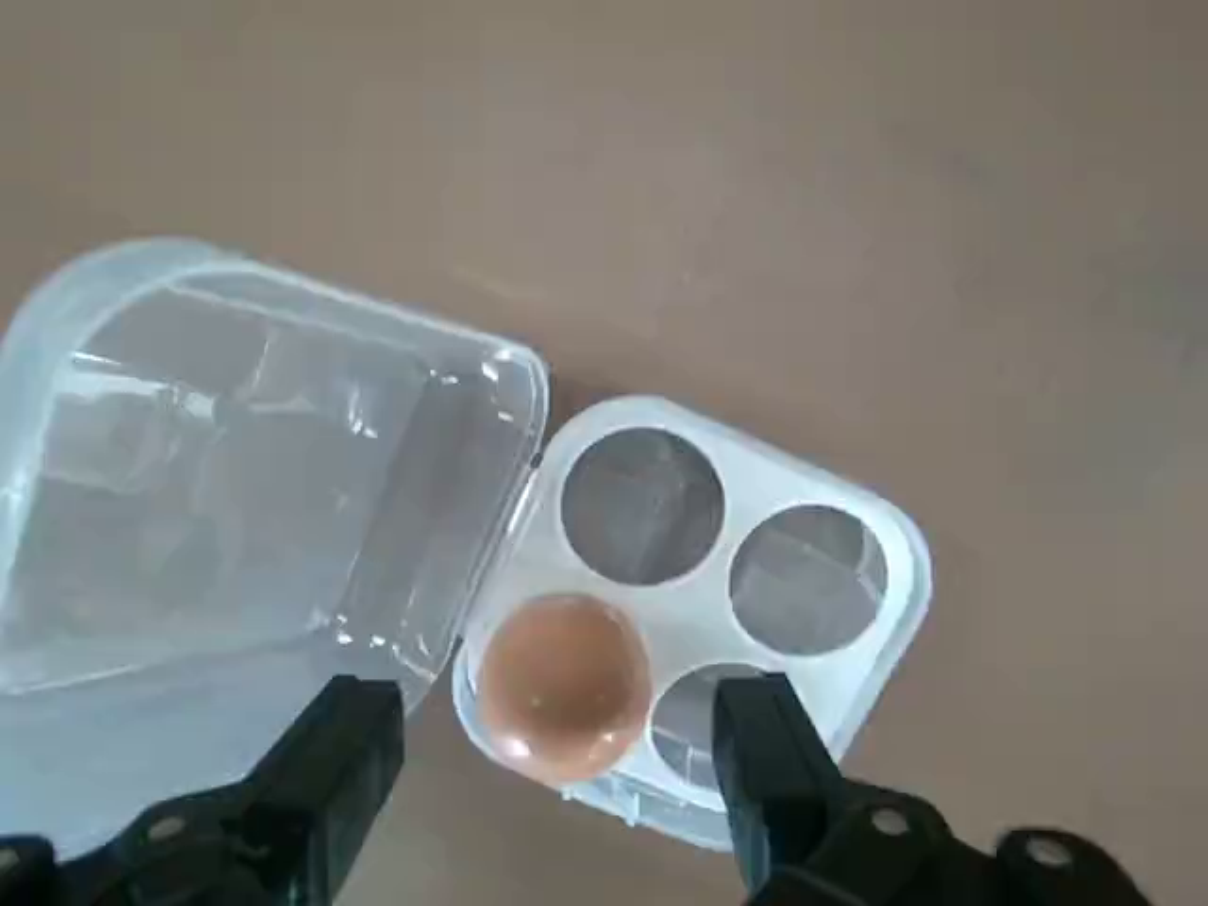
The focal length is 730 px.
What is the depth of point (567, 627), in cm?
17.1
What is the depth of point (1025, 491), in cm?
21.2
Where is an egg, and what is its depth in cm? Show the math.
Location: (563, 671)
Edge pixels: (548, 595), (579, 781)
Span in the image = sqrt((579 - 548)^2 + (781 - 595)^2) = 189 px
Actual span: about 4.3 cm
Depth = focal length * actual span / span in the image = 730 * 4.3 / 189 = 16.6 cm
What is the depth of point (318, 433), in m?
0.15
